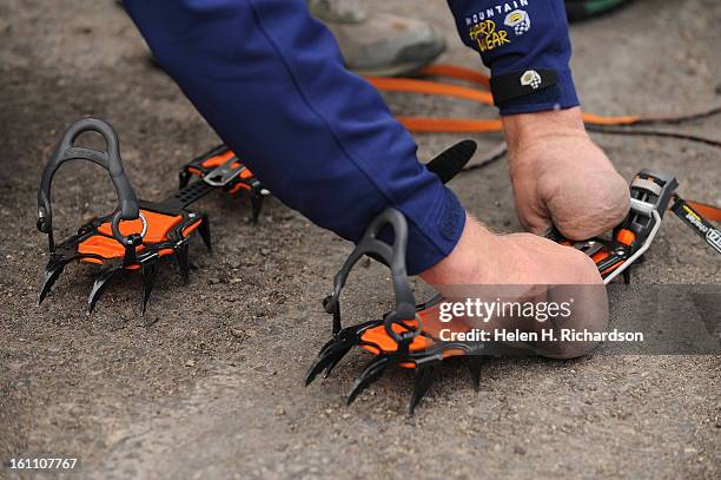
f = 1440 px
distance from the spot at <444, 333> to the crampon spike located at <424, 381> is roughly 43 mm
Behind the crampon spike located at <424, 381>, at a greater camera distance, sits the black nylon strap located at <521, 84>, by 191 mm.
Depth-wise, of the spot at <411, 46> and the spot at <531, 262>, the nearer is the spot at <531, 262>.
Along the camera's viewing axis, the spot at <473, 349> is 1053 mm out.
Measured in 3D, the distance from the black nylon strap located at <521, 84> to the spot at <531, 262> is 210 mm.
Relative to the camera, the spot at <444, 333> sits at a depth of 1060 mm.
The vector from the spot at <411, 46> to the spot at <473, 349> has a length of 638 mm.
